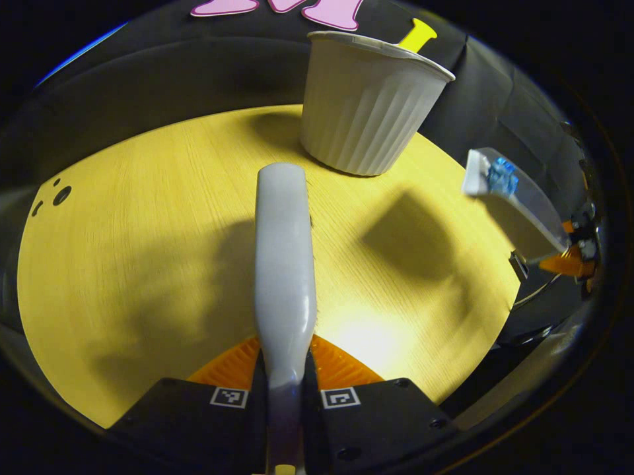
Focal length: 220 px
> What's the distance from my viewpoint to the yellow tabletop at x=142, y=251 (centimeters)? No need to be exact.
15 cm
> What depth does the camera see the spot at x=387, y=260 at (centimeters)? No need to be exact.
21 cm
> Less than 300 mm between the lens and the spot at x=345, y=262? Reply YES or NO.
YES
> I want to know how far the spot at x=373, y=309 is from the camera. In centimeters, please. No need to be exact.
18 cm
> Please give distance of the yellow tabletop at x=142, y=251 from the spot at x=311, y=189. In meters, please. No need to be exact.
0.19 m
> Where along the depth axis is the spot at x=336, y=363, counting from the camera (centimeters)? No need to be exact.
9 cm
